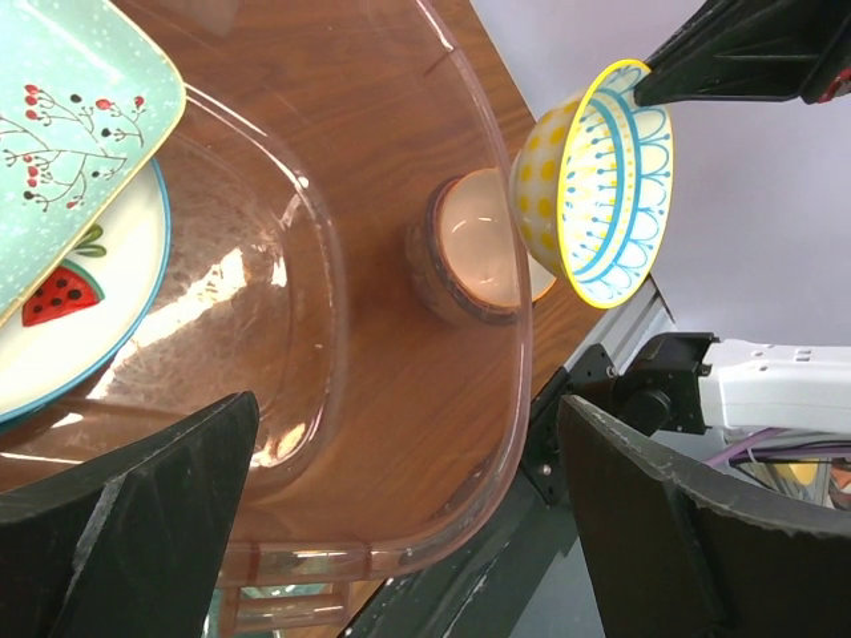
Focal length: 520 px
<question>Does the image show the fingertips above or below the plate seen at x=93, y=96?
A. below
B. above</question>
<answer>A.</answer>
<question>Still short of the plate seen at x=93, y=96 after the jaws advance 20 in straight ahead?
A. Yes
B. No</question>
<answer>B.</answer>
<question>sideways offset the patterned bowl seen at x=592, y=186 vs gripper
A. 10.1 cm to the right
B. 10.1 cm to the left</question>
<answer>A.</answer>
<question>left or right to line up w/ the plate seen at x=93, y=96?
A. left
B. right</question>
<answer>A.</answer>
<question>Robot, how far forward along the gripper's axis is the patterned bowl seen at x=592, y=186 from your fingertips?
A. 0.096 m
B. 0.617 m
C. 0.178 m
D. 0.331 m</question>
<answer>C.</answer>
